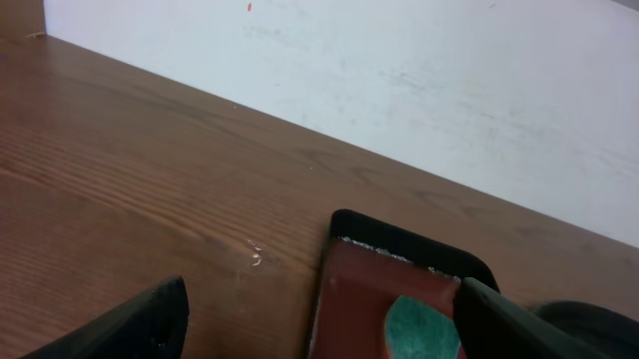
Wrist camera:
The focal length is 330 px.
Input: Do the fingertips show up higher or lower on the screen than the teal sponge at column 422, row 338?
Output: Higher
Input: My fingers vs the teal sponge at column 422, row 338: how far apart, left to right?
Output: Right: 8.2 centimetres
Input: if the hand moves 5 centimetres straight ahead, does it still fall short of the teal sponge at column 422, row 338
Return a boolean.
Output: True
